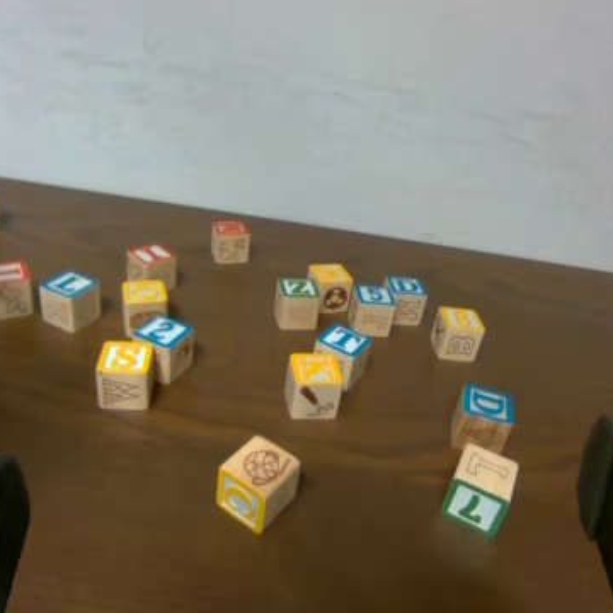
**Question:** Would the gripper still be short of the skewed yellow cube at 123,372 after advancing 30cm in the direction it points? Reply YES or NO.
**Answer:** NO

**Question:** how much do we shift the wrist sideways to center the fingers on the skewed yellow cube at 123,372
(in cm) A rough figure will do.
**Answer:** left 10cm

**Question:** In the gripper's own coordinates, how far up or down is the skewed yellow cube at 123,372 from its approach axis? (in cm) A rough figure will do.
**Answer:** down 10cm

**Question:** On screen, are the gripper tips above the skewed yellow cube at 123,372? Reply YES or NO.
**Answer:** NO

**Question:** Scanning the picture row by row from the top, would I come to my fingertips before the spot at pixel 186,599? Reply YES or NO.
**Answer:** YES

